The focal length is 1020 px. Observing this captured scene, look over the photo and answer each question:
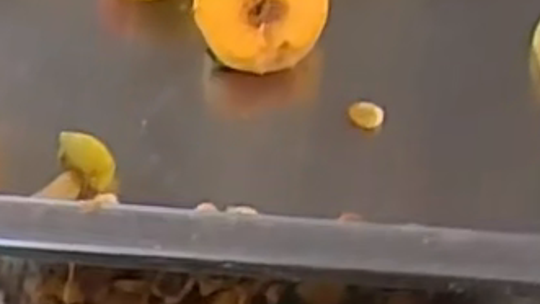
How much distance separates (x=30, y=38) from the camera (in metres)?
0.51

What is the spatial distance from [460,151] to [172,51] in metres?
0.15

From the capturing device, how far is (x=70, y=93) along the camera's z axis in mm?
496

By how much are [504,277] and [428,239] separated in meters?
0.03

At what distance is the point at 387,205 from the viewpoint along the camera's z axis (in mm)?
461

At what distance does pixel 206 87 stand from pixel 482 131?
0.438 ft

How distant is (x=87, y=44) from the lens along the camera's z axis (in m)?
0.51

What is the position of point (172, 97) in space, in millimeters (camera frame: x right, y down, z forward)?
(-47, -26, 492)

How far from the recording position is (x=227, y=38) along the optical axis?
46.9cm

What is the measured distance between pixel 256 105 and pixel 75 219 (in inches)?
4.94

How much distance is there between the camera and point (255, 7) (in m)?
0.47

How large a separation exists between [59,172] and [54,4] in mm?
100

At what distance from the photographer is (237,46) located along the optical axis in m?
0.47

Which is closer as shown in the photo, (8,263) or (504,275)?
(504,275)

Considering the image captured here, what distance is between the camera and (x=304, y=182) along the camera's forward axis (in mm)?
470

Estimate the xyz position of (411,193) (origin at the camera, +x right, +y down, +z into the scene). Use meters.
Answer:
(0.064, 0.019, 0.463)

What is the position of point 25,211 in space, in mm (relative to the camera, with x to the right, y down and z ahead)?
(-96, 23, 401)

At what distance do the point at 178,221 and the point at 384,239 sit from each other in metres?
0.08

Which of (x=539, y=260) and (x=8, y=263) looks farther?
(x=8, y=263)

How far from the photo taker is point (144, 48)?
0.50 metres
